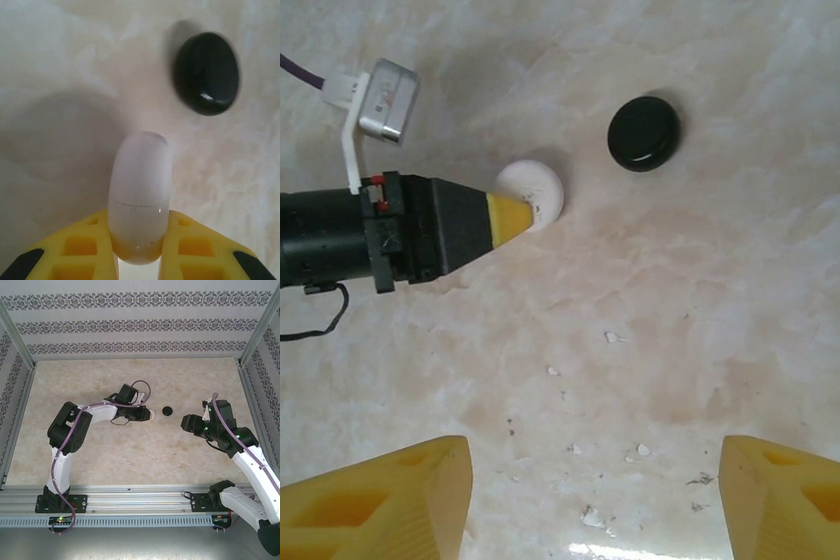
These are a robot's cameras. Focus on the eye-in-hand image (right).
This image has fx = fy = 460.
<question>How far is the marble table at (826,281) to the black puck at (643,132)?</question>
<answer>Looks like 14.1 cm.</answer>
<question>is the black puck at (643,132) more distant from the lens than the marble table at (826,281)
Write 1 for yes and 0 for no.</question>
<answer>1</answer>
<question>Find the distance between pixel (597,89) and pixel (491,487).</question>
<answer>Just about 30.2 cm.</answer>
<question>how far pixel (652,328) from pixel (655,375)</question>
<answer>Close to 3.0 cm.</answer>
<question>How big is the depth gap between pixel (491,487) and pixel (711,452)?</question>
<answer>Depth difference is 7.9 cm.</answer>
<question>Tell me the distance from the viewpoint to pixel (356,390).</question>
<answer>About 43.4 cm from the camera.</answer>
<question>Is pixel (652,328) or is pixel (746,408) the farther one from the camera?</question>
<answer>Pixel (652,328), by depth.</answer>
